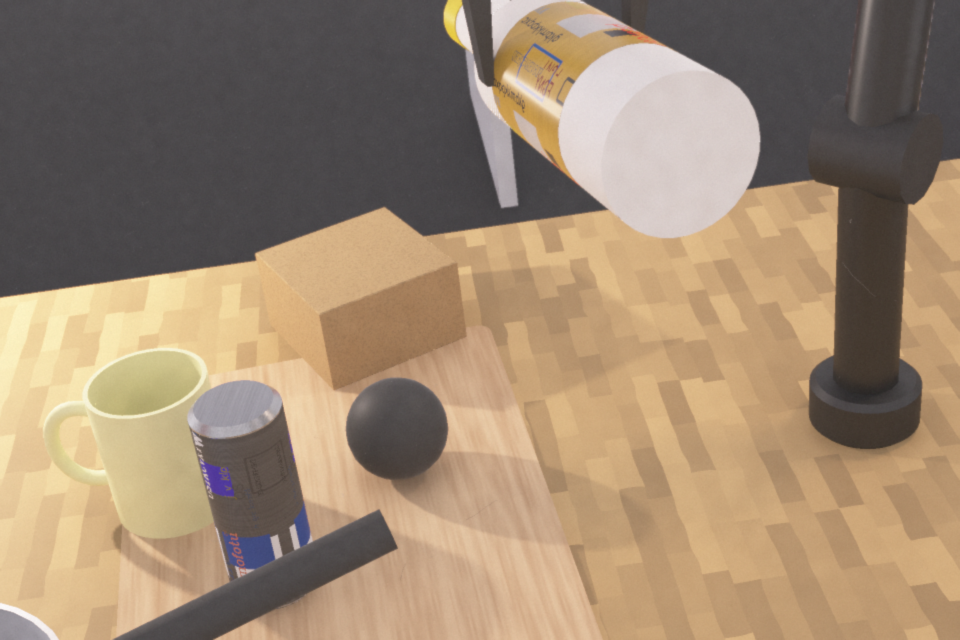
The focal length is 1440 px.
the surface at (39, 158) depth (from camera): 3585 mm
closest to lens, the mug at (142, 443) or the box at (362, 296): The mug
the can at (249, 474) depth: 793 mm
